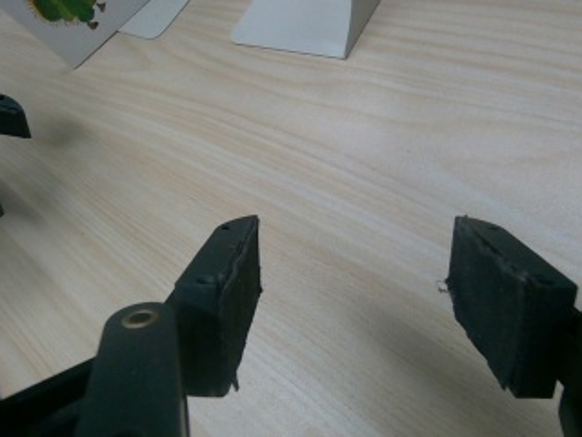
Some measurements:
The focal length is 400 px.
Input: What distance is there between pixel <304, 368> and pixel <48, 401> (meters)? Leave out the unit.
Output: 0.093
Input: What's the straight distance from pixel <204, 197> over to pixel <62, 213> (meters)? Leave out the unit.
Output: 0.094
Input: Compute the depth of pixel <433, 66> in camera coordinates. I need it in meters. Leave out the unit.
Output: 0.176
Input: Say the depth of pixel <48, 401>. I need it in meters. Leave out the unit.
Output: 0.064
Input: Guess how far pixel <553, 28> is from the lens. I need it in meters. Leave out the unit.
Output: 0.160
Input: From where the camera stands, is pixel <62, 213> or pixel <341, 130> closer?
Output: pixel <341, 130>
Input: Please verify whether the lens is less than 0.14m from pixel <204, 197>.
Output: nope
